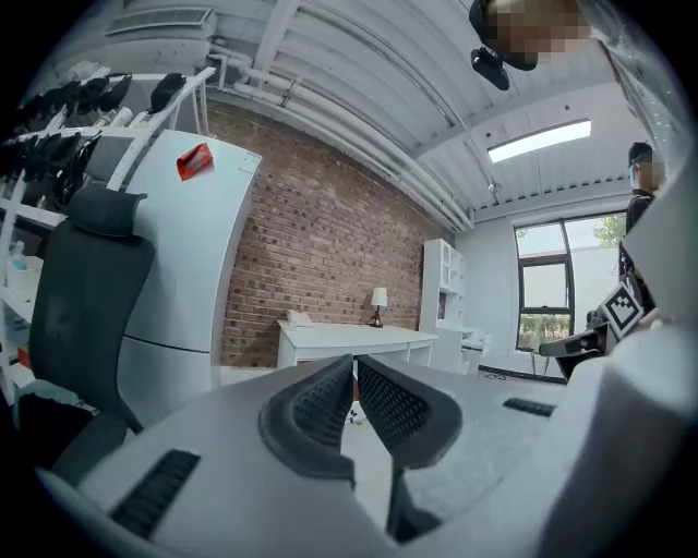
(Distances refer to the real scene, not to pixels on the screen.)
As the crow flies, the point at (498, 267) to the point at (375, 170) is 248 centimetres.
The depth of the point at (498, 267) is 220 centimetres.
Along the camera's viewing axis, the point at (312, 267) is 132 centimetres out.
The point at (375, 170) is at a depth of 180 centimetres.
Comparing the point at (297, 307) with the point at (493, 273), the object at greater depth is the point at (493, 273).
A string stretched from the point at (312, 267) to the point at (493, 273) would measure 285 centimetres.
